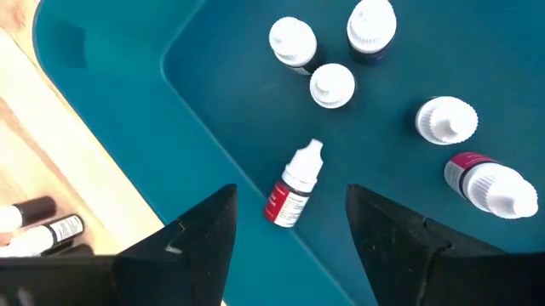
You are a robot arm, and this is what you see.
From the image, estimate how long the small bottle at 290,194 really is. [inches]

1.9 inches

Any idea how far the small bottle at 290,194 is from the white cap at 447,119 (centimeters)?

7.4 centimeters

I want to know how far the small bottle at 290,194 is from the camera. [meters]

0.139 meters

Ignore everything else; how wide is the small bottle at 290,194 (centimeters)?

1.6 centimeters

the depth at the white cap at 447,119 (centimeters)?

9.7 centimeters

